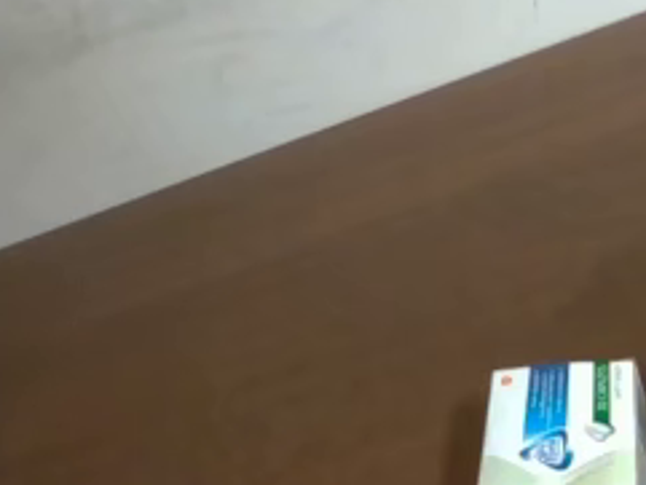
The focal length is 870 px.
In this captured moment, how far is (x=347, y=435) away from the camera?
1.185 ft

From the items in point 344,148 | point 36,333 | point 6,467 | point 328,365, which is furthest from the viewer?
point 344,148

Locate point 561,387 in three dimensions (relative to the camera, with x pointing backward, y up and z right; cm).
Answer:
(-30.3, -5.0, 8.4)

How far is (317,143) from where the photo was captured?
61.2 centimetres

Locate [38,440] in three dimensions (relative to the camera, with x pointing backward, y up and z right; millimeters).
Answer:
(-439, -98, -140)

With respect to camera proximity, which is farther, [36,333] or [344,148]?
[344,148]

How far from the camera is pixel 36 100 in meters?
0.610

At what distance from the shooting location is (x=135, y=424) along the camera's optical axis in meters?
0.419

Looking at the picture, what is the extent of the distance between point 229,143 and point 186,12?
99 millimetres

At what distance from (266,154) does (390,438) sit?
32.0 cm

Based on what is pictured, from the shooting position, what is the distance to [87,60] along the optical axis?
59.8 cm

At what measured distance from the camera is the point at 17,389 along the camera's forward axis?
1.587 ft

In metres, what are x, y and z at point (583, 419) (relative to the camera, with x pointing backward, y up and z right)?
(-0.288, -0.059, 0.086)

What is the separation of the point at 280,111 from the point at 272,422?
0.962 feet

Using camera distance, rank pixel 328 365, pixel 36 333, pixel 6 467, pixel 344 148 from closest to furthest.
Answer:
pixel 328 365 < pixel 6 467 < pixel 36 333 < pixel 344 148

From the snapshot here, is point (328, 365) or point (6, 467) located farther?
point (6, 467)

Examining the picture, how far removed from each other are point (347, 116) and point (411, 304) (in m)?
0.242

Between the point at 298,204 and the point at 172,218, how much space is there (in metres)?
0.099

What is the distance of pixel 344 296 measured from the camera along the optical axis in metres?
0.444

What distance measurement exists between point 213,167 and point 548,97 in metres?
0.245

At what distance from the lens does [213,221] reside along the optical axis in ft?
1.875

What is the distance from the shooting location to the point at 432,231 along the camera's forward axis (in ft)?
1.523
